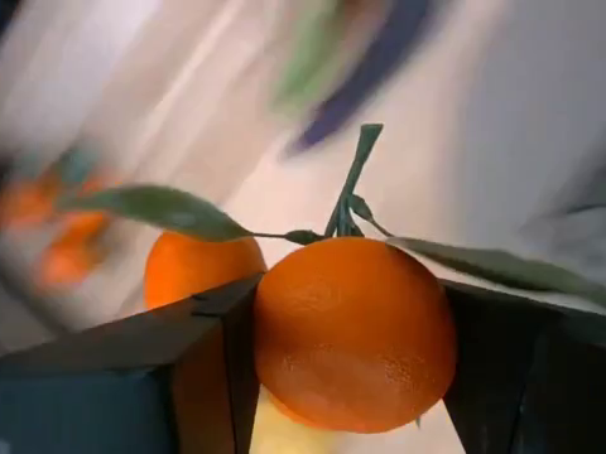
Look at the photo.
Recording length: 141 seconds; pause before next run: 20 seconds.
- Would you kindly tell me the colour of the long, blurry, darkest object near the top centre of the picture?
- Dark purple
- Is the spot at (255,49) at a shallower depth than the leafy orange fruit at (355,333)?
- no
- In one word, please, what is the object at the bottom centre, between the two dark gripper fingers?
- Mandarin
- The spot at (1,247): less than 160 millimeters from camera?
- no
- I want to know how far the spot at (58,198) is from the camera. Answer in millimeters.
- 348 millimeters
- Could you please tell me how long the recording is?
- 141 seconds
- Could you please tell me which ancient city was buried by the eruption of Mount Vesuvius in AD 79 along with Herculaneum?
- Pompeii
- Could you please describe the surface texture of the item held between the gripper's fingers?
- It has a slightly shiny, finely dimpled skin.
